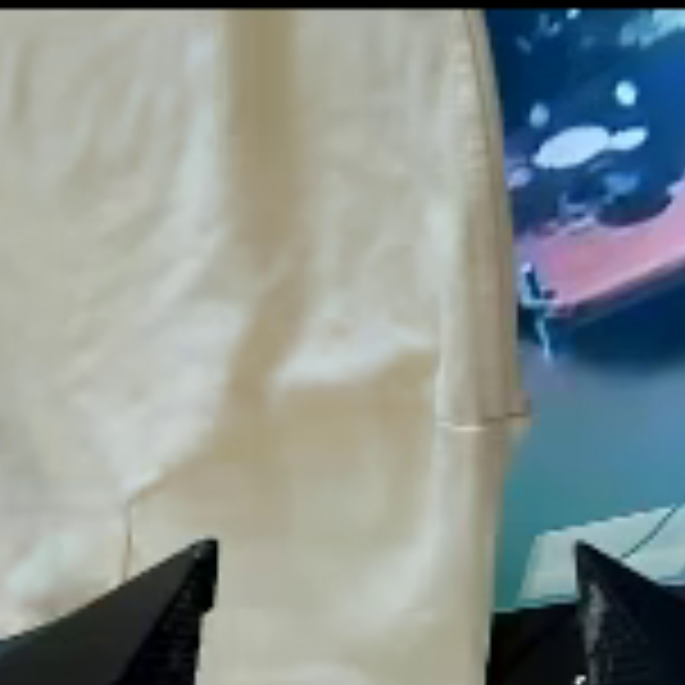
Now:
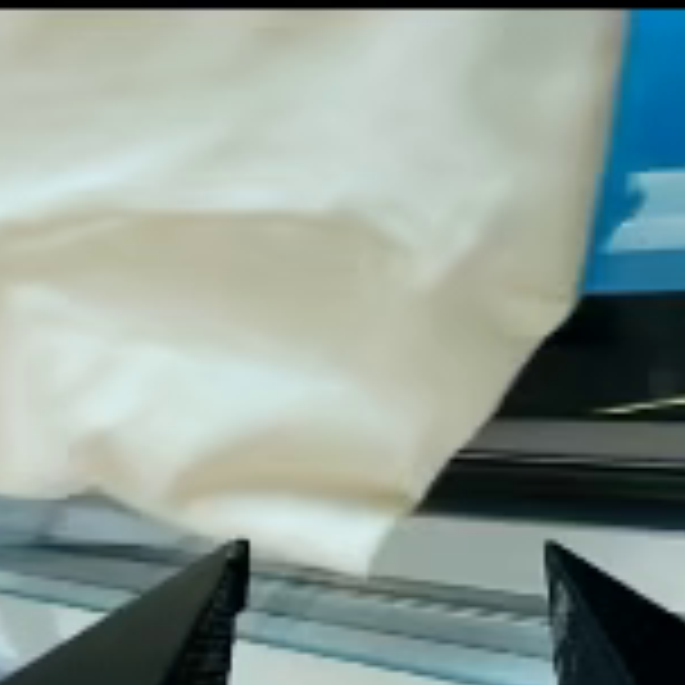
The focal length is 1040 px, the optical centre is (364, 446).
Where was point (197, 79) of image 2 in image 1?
[270, 480]
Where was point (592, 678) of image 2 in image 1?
on the gripper
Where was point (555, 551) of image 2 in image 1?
on the gripper
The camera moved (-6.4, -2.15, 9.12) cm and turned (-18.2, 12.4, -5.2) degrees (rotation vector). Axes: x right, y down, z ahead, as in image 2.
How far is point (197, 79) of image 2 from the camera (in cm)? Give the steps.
In image 1: (270, 480)
Lens distortion: small
Without the rotation = (270, 480) rotated by (18.2, -12.4, 5.2) degrees = (37, 113)
Shift in x = 37 − 197 = -160 px
Pixels from centre = 37 − 364 = -327 px
Depth = (focal length × move right − pixels from centre × move ahead) / shift = (1040 × (-6.4) − (-327) × 9.12) / (-160) = (-6656 − (-2982.24)) / (-160) = -3673.76 / (-160) = 23.0 cm
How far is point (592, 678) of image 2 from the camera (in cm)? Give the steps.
In image 1: it moves with the camera, so can't triangulate
Depth by eye ≈ 13.5 cm
